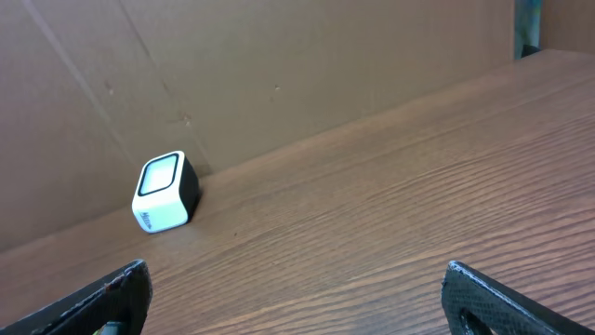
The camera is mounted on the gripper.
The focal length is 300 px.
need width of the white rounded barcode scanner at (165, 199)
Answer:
11.5 centimeters
